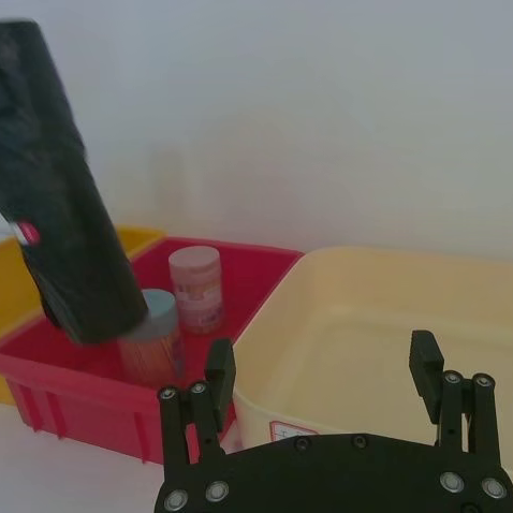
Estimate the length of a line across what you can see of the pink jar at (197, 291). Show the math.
Actual size ~ 8.8 cm
Edges: (192, 246), (203, 333)
Apparent size = sqrt((203 - 192)**2 + (333 - 246)**2) = 88 px
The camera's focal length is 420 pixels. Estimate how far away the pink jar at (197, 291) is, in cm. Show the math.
Distance = focal length * actual size / apparent size = 420 * 8.8 / 88 = 42.0 cm
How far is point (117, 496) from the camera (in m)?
0.271
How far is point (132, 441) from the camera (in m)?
0.287
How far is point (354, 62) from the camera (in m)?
0.402
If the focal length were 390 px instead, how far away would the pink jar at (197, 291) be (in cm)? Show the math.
Distance = focal length * actual size / apparent size = 390 * 8.8 / 88 = 39.0 cm
